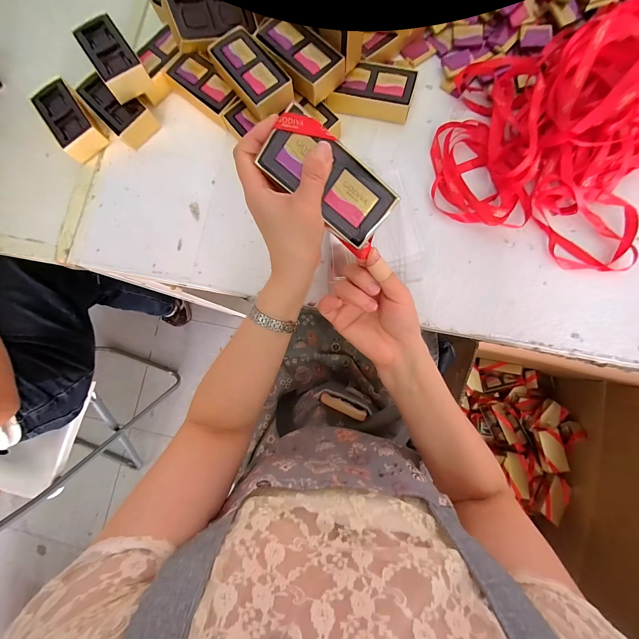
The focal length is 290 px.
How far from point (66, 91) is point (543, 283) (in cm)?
72.8

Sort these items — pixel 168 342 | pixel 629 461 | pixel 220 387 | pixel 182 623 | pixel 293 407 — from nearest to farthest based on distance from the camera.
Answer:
pixel 182 623 → pixel 220 387 → pixel 293 407 → pixel 629 461 → pixel 168 342

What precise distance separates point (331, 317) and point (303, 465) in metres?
0.151

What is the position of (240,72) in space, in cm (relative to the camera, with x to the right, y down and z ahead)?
(-10.1, -31.5, 36.6)

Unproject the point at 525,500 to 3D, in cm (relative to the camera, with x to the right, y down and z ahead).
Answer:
(59.2, 52.0, 82.4)

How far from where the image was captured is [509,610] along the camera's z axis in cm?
17.0

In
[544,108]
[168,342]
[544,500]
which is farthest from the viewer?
[168,342]

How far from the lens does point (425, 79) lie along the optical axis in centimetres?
41.3

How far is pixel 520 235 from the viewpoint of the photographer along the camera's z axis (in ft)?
1.196

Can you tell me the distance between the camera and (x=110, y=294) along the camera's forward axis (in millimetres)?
792

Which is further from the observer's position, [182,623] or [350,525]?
[350,525]

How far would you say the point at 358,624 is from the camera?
153mm

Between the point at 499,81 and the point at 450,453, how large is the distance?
46.2 centimetres

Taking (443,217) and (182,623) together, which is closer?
(182,623)

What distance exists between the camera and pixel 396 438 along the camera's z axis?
1.418ft

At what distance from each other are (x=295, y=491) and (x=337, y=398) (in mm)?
214

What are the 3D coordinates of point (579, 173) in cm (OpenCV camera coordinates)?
(31.5, -17.6, 34.7)

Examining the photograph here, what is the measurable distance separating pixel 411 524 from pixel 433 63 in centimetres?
56.9

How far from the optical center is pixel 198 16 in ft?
1.269

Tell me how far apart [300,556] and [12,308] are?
741mm

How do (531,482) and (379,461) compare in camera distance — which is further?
(531,482)

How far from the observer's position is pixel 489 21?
408 millimetres

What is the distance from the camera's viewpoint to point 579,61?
1.060 feet
